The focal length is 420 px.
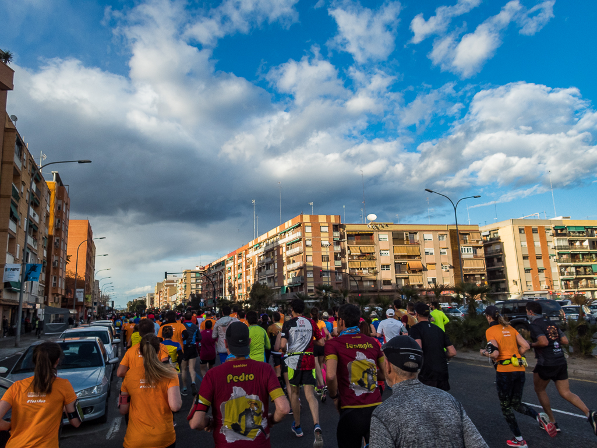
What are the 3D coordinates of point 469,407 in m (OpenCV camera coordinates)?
(2.93, 3.15, 7.14)

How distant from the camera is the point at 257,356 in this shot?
678 cm

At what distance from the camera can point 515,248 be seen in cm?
7281

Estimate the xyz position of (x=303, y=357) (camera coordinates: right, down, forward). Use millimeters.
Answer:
(78, 1985, 6168)

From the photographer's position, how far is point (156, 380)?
3514 mm

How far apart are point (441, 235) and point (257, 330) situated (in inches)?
2736

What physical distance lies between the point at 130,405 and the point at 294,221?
222 ft

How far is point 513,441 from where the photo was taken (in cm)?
516

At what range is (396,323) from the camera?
740 cm

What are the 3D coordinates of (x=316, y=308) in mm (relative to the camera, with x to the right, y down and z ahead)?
(400, 1869, 9211)

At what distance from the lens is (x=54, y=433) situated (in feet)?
10.9

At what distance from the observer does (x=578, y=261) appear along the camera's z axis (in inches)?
2995

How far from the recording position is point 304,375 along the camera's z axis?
242 inches

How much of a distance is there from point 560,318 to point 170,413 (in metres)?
16.8

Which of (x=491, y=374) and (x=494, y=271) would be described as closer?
(x=491, y=374)

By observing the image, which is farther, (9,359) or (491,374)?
(9,359)

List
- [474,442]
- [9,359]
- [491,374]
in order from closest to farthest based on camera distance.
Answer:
[474,442] < [491,374] < [9,359]

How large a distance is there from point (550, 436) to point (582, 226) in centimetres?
8791

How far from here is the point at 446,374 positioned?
5328 mm

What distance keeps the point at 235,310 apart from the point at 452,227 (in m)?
69.4

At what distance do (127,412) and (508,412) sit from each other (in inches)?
178

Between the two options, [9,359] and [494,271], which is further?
[494,271]

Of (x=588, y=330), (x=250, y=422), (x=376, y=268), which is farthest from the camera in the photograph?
(x=376, y=268)
